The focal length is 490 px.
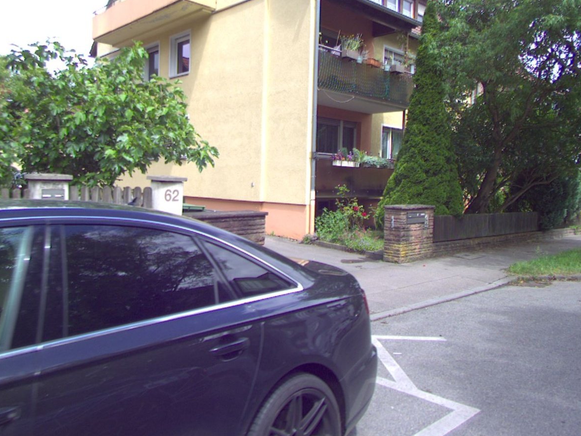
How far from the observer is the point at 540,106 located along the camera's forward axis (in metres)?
15.4

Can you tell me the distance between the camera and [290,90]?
517 inches

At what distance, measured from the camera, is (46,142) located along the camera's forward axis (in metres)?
9.53

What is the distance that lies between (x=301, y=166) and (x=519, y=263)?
536 centimetres

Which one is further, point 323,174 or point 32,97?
point 323,174

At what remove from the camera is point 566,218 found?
17.8m

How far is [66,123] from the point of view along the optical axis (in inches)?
346

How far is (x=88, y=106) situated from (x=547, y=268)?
9.32m

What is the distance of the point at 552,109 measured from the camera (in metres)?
14.9

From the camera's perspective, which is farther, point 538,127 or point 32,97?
point 538,127

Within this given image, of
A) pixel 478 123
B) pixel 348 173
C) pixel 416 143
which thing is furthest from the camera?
pixel 478 123

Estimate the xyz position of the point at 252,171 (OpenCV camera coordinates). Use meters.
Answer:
(-1.12, -1.29, 14.07)

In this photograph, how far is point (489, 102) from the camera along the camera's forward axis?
14742 mm

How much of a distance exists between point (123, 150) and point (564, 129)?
12.3 m

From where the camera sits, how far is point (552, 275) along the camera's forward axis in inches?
394

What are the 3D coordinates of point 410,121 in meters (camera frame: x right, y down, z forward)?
(3.03, -2.40, 13.02)

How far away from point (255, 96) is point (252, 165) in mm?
1898

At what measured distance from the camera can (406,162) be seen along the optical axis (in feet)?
42.5

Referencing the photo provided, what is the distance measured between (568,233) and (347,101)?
378 inches

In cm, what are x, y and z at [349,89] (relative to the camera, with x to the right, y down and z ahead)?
(164, -349, 1407)

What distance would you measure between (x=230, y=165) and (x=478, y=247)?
707 centimetres

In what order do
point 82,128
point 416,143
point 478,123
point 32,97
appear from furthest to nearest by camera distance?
point 478,123 → point 416,143 → point 32,97 → point 82,128

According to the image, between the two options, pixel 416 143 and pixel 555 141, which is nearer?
pixel 416 143
